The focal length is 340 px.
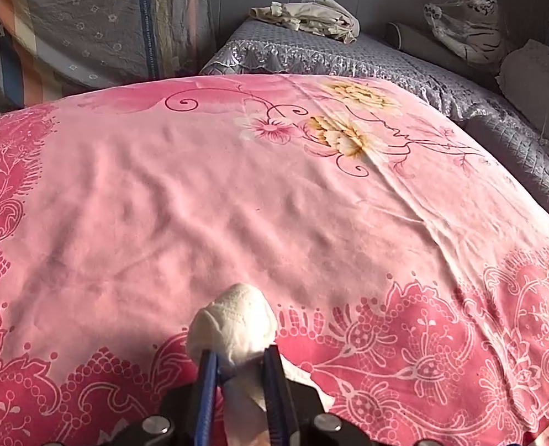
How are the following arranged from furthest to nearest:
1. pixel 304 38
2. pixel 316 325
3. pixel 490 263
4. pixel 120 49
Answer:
pixel 120 49
pixel 304 38
pixel 490 263
pixel 316 325

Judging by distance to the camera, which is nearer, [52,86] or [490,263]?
[490,263]

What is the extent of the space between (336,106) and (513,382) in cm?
33.7

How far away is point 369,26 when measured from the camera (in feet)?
5.821

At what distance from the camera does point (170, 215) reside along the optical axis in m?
0.217

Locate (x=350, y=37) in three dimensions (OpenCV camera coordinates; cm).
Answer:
(36.6, -87.1, 138.6)

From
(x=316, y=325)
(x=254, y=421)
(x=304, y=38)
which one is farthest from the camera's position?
(x=304, y=38)

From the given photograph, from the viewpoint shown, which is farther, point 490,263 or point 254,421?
point 490,263

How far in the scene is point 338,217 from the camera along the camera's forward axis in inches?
9.41

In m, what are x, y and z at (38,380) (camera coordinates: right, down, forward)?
(-0.113, 0.072, 0.121)

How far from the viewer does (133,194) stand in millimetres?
228

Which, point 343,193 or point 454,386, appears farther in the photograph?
point 343,193

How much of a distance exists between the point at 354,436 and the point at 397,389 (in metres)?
0.103

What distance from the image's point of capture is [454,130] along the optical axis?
0.416 metres

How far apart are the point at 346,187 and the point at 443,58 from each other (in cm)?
183.3

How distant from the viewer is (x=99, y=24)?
4.280ft

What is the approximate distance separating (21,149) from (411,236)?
356mm

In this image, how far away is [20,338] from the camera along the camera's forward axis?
0.135 meters

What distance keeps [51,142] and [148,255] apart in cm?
19.2

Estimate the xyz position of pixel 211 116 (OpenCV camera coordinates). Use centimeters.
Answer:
(-6.1, -11.0, 32.9)

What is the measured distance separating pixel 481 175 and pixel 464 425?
28.4 cm

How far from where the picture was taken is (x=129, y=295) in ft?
0.553

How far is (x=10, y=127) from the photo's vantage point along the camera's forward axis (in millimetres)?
296
